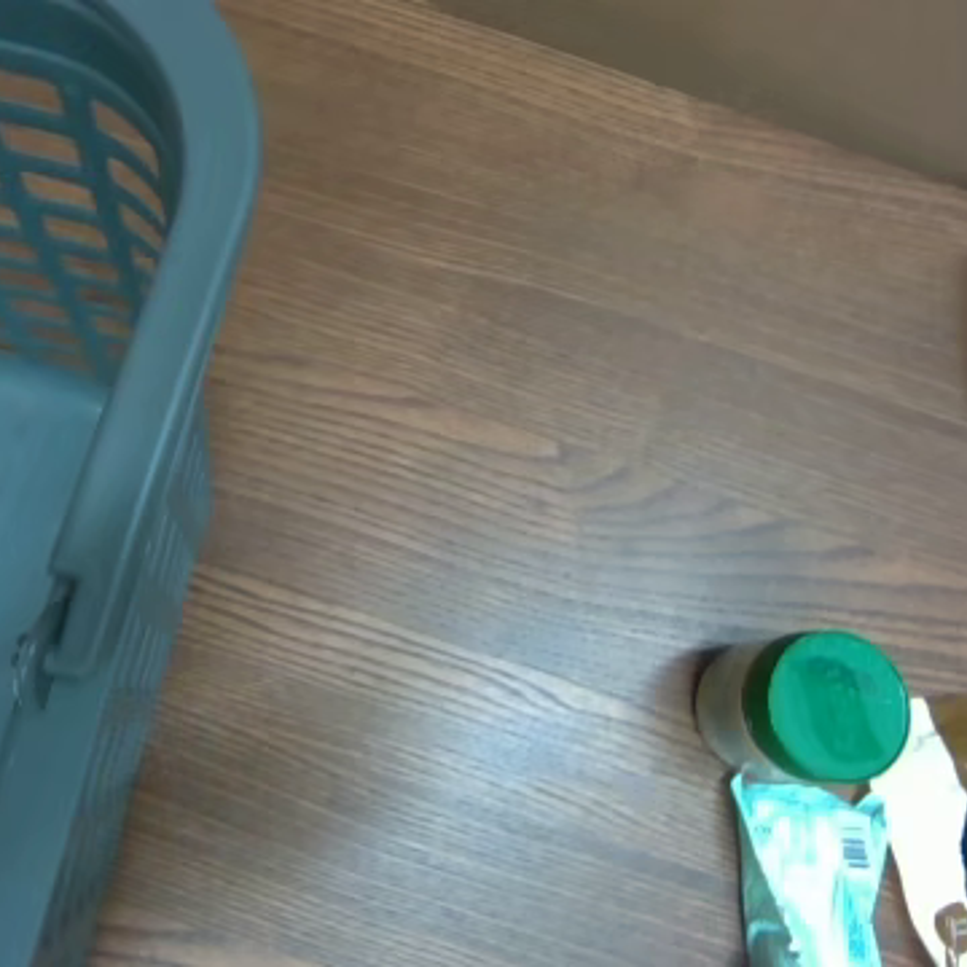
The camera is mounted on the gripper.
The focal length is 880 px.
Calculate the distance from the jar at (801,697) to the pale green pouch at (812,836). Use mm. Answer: Roughly 94 mm in a straight line.
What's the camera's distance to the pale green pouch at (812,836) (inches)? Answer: The depth is 16.6 in.
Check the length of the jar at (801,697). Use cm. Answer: Around 9.7 cm long.
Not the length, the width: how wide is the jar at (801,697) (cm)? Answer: Around 6.1 cm across.
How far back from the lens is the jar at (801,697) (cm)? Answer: Close to 37.5 cm.
